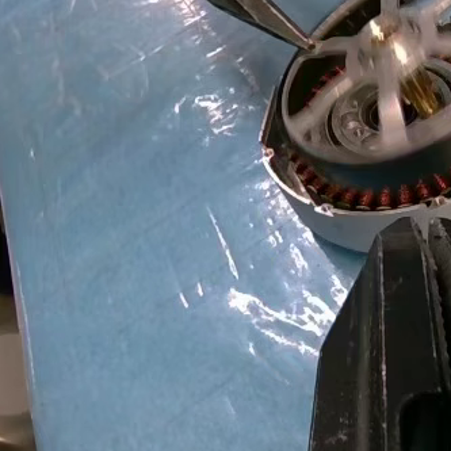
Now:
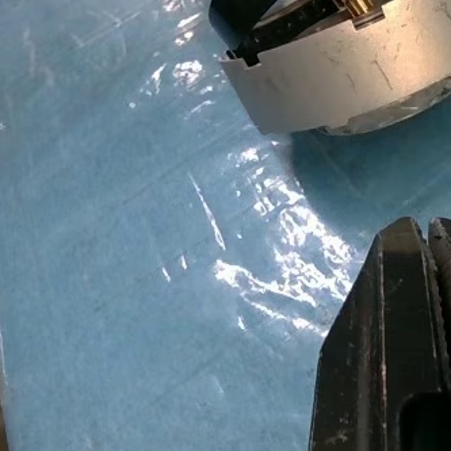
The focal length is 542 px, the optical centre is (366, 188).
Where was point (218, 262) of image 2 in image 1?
[232, 290]
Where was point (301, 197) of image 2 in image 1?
[309, 231]
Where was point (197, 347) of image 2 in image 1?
[211, 370]
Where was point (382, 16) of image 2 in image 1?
moved
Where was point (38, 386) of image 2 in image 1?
[66, 402]
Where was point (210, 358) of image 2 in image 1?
[223, 380]
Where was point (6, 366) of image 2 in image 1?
[36, 382]
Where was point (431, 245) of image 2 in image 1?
on the gripper
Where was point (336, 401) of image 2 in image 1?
on the gripper
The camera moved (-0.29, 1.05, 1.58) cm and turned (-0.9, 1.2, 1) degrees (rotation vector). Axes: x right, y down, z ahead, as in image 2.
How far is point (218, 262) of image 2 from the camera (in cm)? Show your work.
In image 1: (232, 290)
Lens distortion: small
Corrected for the turn = (232, 290) rotated by (0.9, -1.2, -1) degrees = (222, 284)
Disparity in y = 284 - 262 = 22 px
Pixels from centre = 284 - 188 = 96 px
Depth = (focal length * move down - pixels from centre * move ahead) / disparity = (542 * 1.05 - 96 * 1.58) / 22 = (569.1 - 151.68) / 22 = 417.42 / 22 = 19.0 cm
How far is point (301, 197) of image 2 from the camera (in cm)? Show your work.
In image 1: (309, 231)
Lens distortion: small
Corrected for the turn = (309, 231) rotated by (0.9, -1.2, -1) degrees = (298, 224)
Disparity in y = 224 - 197 = 27 px
Pixels from centre = 224 - 188 = 36 px
Depth = (focal length * move down - pixels from centre * move ahead) / disparity = (542 * 1.05 - 36 * 1.58) / 27 = (569.1 - 56.88) / 27 = 512.22 / 27 = 19.0 cm
